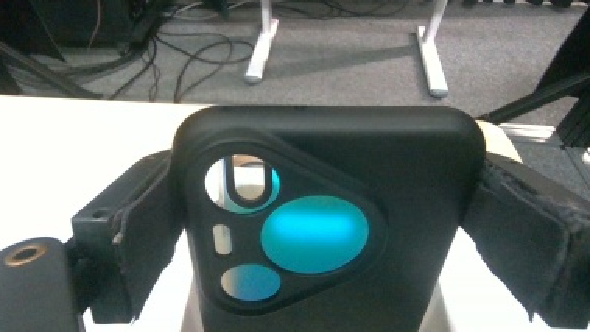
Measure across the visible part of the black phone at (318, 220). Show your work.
Actual span ≈ 7.2 cm
Edge pixels: (184, 220), (460, 220)
Span in the image = 460 - 184 = 276 px
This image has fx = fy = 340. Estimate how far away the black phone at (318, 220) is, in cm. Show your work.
Depth = focal length × actual span / span in the image = 340 × 7.2 / 276 = 8.9 cm
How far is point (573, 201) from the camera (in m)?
0.067
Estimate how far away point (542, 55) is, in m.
1.564
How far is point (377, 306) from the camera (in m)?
0.101
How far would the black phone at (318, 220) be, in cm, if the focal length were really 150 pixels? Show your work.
Depth = focal length × actual span / span in the image = 150 × 7.2 / 276 = 3.9 cm
